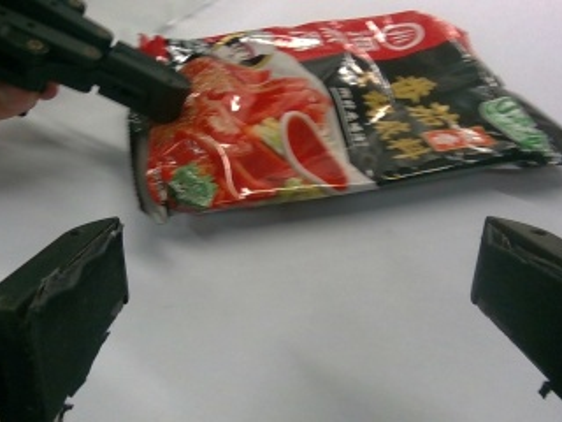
<question>How much distance separates the camera from the pouch at x=352, y=106?</question>
<answer>20.9 centimetres</answer>
<question>The spot at x=160, y=241 or the spot at x=533, y=88, which one's closer?</question>
<answer>the spot at x=160, y=241</answer>
<question>Depth-wise, how much farther is the spot at x=480, y=87 than the spot at x=122, y=317?</question>
<answer>5.7 centimetres</answer>
<question>Need depth of the spot at x=99, y=178 from the camera.</question>
<answer>21.2 centimetres</answer>
<question>Tell me how far into the scene the spot at x=480, y=273 sits, measured from the camera.</question>
<answer>9.1 centimetres</answer>
